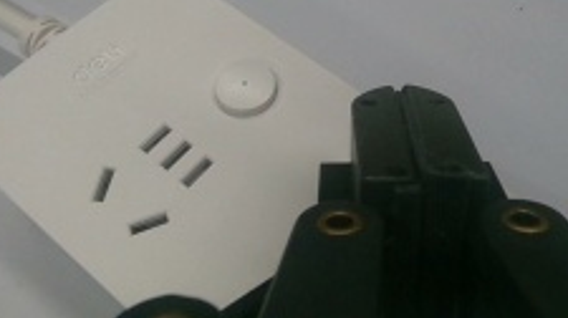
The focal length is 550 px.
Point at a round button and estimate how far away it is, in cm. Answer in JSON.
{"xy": [246, 89], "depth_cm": 12.7}
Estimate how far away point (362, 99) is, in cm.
10.0
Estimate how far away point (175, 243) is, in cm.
10.9
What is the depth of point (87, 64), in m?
0.129
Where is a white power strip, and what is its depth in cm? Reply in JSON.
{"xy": [162, 162], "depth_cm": 11.8}
